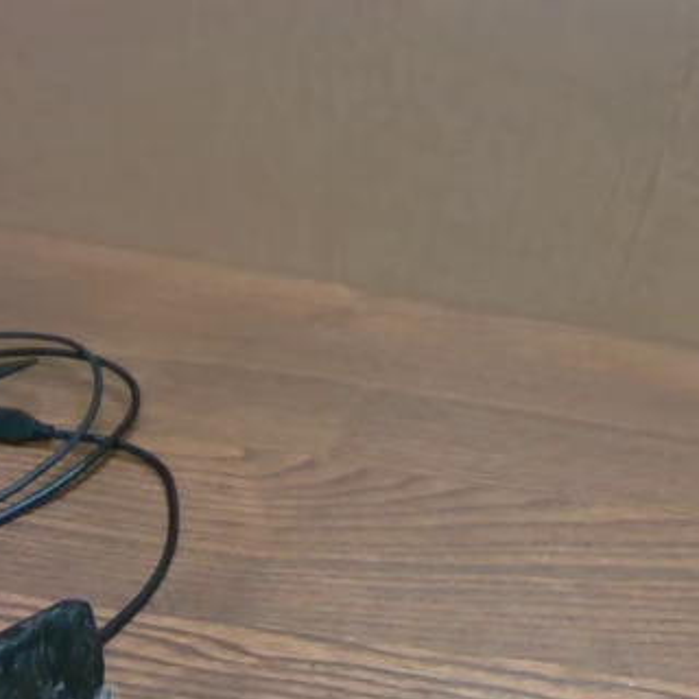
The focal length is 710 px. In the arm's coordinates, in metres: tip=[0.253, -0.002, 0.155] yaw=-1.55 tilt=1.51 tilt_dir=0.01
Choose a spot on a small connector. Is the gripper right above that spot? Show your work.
Small connector: pixel (1, 424)
Spot straight below the gripper: below the image
Error right in the image ≈ -0.209 m
Error up in the image ≈ 0.238 m
Image right, in the arm's axes = (cos(yaw), sin(yaw)) = (cos(-1.55), sin(-1.55)) = (0.021, -1.000)
Image up, in the arm's axes = (-sin(yaw), cos(yaw)) = (1.000, 0.021)
Move = error right × image right + error up × image up = -0.209 × (0.021, -1.000) + 0.238 × (1.000, 0.021) = (0.234, 0.214) m
Goal = tip + move = (0.253, -0.002) + (0.234, 0.214) = (0.487, 0.212) m
Length of the move = √(0.234² + 0.214²) = 0.317 m
Lined up (within 0.02 m)? 0.317 ≥ 0.02, so no
